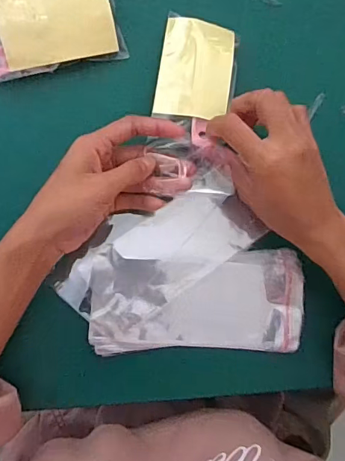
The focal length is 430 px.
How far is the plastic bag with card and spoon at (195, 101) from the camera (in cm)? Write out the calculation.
Opposite edges: (194, 18), (191, 192)
Actual size across the line of sight ≈ 14.4 cm
Size in the image = sqrt((194 - 191)^2 + (192 - 18)^2) = 174 px
Depth = focal length * actual size / size in the image = 430 * 14.4 / 174 = 35.6 cm
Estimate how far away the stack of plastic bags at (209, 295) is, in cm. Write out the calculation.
Opposite edges: (91, 300), (304, 300)
Actual size across the line of sight ≈ 18.7 cm
Size in the image = 304 - 91 = 213 px
Depth = focal length * actual size / size in the image = 430 * 18.7 / 213 = 37.8 cm
